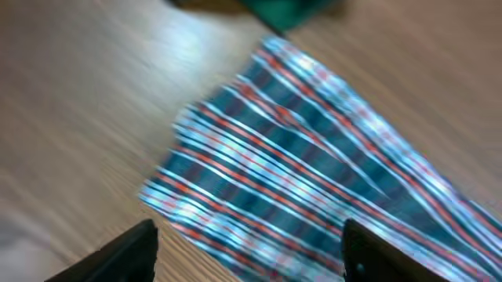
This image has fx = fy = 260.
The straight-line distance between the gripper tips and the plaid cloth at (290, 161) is eighteen centimetres.
